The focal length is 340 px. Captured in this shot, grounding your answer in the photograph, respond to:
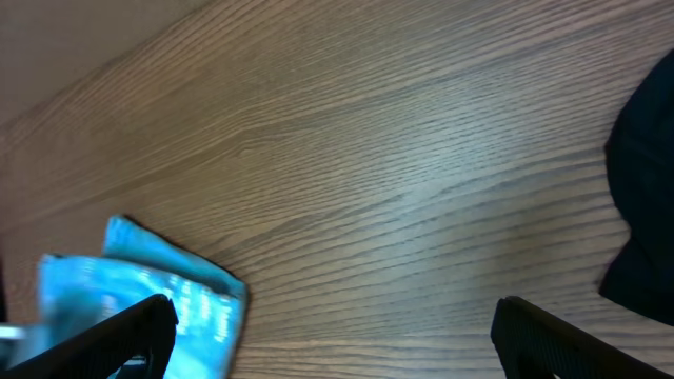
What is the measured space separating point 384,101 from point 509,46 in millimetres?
104

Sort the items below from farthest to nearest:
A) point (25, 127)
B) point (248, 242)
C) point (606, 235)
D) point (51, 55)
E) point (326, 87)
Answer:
1. point (25, 127)
2. point (51, 55)
3. point (248, 242)
4. point (326, 87)
5. point (606, 235)

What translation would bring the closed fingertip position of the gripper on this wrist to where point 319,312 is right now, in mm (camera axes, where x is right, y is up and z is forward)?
(-14, -85, 235)

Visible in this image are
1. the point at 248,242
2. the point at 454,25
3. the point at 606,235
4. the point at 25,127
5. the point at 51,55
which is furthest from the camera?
the point at 25,127

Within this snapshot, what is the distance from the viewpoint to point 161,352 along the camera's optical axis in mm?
88

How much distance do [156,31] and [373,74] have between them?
0.923ft

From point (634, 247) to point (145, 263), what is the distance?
472mm

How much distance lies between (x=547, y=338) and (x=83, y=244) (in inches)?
22.18

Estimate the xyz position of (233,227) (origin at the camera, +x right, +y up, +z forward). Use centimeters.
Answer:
(-10.9, -4.3, 36.9)

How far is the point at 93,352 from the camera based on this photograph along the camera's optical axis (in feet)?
0.210

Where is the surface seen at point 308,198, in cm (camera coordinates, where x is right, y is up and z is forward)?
(-2.5, -1.0, 33.3)

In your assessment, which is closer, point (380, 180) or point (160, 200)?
point (380, 180)

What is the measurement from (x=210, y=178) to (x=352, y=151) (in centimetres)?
17.0

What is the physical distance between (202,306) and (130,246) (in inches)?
5.29

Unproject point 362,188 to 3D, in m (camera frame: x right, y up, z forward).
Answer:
(0.026, -0.001, 0.311)

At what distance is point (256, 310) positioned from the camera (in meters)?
0.358

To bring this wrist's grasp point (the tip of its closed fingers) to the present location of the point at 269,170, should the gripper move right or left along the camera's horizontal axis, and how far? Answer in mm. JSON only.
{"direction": "left", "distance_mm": 66}

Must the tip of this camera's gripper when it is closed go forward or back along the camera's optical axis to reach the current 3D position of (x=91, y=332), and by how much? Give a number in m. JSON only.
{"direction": "back", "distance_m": 0.026}

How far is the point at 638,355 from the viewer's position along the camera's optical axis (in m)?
0.234

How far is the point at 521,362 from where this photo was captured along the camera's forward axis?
0.271 feet

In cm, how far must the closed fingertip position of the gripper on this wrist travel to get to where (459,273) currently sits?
21.4

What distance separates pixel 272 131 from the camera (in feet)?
1.143

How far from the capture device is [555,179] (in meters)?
0.252

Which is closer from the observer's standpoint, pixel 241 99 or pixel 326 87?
pixel 326 87

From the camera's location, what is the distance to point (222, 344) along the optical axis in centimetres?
36.7

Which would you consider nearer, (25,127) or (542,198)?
(542,198)

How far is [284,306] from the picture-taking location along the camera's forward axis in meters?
0.345
